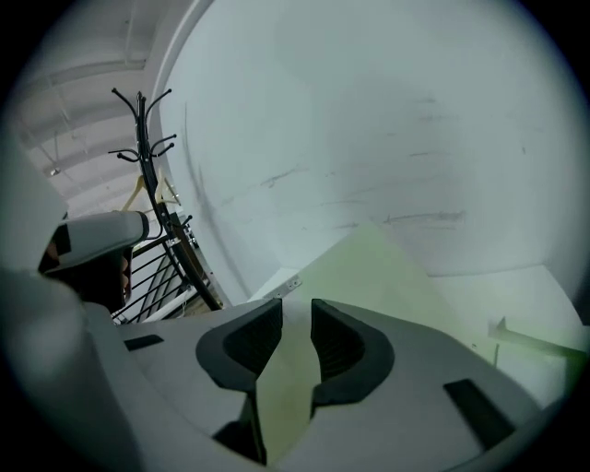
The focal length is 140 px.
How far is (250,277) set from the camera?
68.5cm

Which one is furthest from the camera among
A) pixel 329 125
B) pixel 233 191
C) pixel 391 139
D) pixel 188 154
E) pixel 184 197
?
pixel 184 197

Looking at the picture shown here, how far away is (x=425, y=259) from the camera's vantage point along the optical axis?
9.17 inches

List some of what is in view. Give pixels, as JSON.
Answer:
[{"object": "green cover", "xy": [369, 267]}]

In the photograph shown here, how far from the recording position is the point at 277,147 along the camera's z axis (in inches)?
12.60

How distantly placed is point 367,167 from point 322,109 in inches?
6.03

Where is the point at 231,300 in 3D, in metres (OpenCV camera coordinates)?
(-0.575, 0.603, 1.115)

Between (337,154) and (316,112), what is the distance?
10.3 cm

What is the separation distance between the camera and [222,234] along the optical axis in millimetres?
669

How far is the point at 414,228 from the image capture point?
9.00 inches

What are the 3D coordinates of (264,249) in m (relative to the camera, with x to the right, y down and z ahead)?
(-0.120, 0.062, 0.512)

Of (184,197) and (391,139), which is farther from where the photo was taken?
(184,197)

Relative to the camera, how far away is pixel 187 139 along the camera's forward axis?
544mm

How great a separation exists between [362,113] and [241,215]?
482 millimetres

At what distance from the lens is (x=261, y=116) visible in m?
0.302

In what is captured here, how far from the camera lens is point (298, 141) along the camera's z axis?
28.6cm

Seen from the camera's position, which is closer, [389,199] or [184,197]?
[389,199]

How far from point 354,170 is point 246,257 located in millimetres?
557
